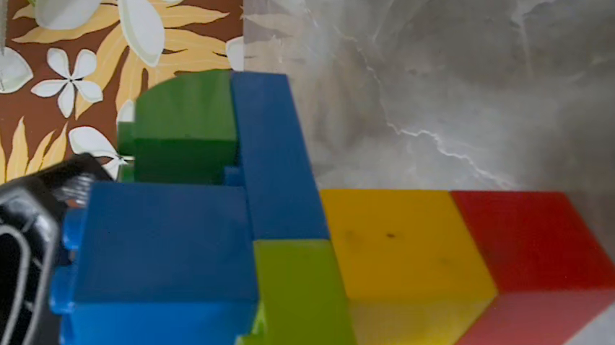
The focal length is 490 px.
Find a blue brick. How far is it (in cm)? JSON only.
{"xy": [274, 163], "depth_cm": 13.1}
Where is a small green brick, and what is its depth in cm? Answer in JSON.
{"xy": [178, 139], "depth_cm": 13.4}
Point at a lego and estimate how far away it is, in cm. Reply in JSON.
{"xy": [559, 280], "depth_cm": 12.2}
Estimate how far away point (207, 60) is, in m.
0.768
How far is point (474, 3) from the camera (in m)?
0.187
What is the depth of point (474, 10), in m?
0.187
